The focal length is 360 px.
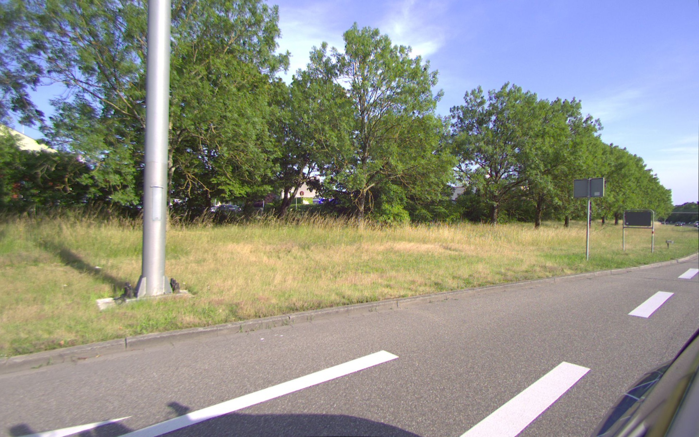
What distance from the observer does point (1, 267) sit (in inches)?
295

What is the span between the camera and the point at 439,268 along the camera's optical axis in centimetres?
916

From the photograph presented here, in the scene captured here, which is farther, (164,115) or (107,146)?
(107,146)

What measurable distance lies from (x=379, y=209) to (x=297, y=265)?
648 inches

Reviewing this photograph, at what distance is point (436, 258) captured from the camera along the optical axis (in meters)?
11.1

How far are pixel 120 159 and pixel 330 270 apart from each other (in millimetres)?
15457

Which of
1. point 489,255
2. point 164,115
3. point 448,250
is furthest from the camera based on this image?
point 448,250

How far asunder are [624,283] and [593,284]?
794mm

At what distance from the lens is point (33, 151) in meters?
20.1

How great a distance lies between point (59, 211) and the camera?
2021 centimetres

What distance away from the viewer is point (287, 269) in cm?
851

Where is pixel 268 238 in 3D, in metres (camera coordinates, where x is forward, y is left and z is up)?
(12.73, 2.71, -0.81)

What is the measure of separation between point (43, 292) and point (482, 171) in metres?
24.3

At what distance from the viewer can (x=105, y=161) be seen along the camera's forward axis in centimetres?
975

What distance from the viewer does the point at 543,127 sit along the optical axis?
25.8 meters

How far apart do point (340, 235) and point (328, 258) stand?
3.45 m

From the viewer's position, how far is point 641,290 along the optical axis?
25.0ft

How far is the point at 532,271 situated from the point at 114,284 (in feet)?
30.1

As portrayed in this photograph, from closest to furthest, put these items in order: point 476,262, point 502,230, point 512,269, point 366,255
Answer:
point 512,269 < point 476,262 < point 366,255 < point 502,230

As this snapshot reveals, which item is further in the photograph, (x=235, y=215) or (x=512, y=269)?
(x=235, y=215)

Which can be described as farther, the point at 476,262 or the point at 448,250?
the point at 448,250

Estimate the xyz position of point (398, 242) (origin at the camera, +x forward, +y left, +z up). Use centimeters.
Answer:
(1425, -213, -106)

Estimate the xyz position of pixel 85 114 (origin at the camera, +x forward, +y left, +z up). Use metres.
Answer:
(12.11, 8.70, 3.23)
